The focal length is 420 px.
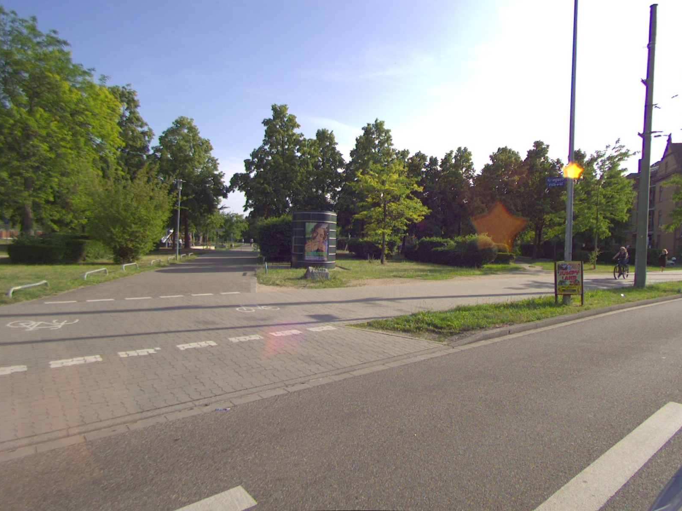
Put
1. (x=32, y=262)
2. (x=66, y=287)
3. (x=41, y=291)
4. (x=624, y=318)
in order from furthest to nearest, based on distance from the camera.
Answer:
(x=32, y=262)
(x=66, y=287)
(x=41, y=291)
(x=624, y=318)

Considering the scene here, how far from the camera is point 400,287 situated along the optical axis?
1313 cm

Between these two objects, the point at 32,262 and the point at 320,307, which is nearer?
the point at 320,307

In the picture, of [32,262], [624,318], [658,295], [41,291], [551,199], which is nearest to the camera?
[624,318]

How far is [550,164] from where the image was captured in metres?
46.5

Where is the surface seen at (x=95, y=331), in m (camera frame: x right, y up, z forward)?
(-3.60, -1.07, 6.40)

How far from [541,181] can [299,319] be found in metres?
45.8

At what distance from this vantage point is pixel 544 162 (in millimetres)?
47034

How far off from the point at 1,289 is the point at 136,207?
1254 centimetres

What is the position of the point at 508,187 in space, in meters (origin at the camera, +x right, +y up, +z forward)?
(19.00, 7.40, 47.00)

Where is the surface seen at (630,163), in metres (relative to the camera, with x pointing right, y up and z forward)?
(20.34, 6.24, 28.74)

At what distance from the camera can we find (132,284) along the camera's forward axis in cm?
1212

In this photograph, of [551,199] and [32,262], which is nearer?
[32,262]

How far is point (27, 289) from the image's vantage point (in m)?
9.34

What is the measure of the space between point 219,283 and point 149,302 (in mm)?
3700

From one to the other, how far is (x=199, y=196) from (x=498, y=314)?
118ft

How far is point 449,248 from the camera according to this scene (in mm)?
30271

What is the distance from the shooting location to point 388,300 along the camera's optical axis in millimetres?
10305

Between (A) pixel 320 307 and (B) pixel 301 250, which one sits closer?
(A) pixel 320 307

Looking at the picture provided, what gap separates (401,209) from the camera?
2725cm

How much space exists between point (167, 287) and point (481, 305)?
814 cm

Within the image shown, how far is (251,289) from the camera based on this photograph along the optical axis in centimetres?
1128

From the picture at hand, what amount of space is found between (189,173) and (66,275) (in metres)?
24.6
